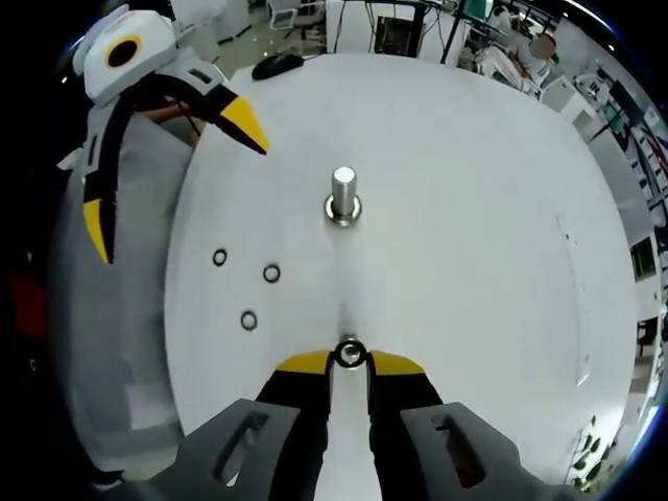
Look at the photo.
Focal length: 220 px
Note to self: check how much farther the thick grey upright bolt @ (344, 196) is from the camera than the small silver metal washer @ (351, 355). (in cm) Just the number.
5.0
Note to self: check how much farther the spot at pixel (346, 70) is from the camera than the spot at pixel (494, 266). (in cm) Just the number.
11.4
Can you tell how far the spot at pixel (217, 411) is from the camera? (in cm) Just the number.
16.1
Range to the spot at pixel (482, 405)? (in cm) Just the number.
16.1
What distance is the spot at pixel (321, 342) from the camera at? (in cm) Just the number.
18.7
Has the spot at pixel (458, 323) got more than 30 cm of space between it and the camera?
No.
